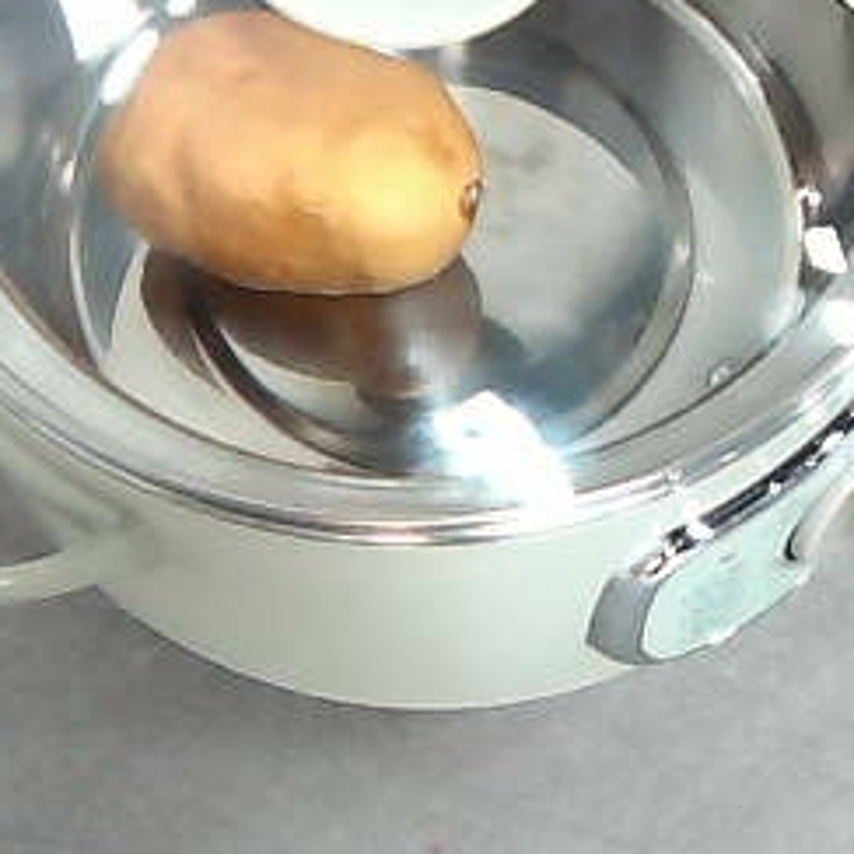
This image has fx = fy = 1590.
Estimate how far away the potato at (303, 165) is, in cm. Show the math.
True span ~ 7.9 cm
Edges: (127, 104), (470, 224)
Span in the image = sqrt((470 - 127)**2 + (224 - 104)**2) = 363 px
Depth = focal length * true span / span in the image = 1590 * 7.9 / 363 = 34.6 cm
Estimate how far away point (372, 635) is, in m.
0.350
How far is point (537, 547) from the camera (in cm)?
31.1
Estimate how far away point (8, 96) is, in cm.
35.6
